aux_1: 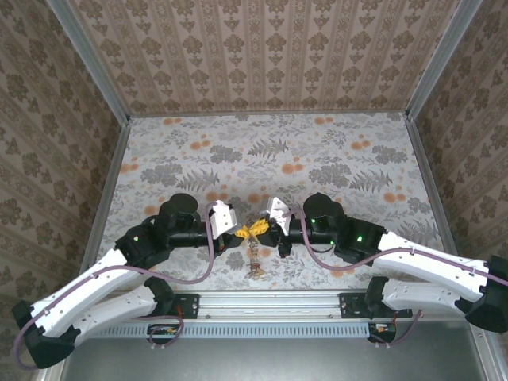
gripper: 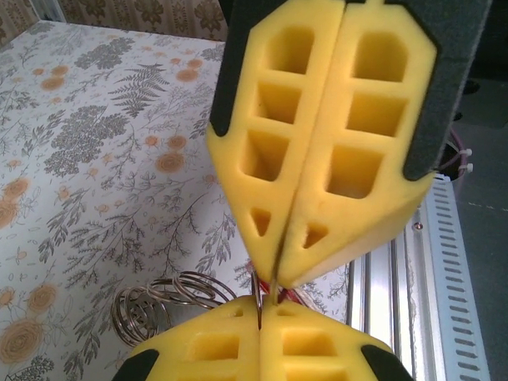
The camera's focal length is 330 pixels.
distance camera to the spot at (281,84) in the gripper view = 72 millimetres
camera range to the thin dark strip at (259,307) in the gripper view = 81 millimetres
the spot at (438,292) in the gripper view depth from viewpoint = 347 millimetres
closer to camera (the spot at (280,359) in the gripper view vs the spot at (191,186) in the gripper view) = the spot at (280,359) in the gripper view
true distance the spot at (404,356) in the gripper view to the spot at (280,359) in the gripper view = 311 millimetres
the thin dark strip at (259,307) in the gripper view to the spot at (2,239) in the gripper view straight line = 424 millimetres
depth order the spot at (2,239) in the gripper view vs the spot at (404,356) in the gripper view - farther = the spot at (2,239) in the gripper view
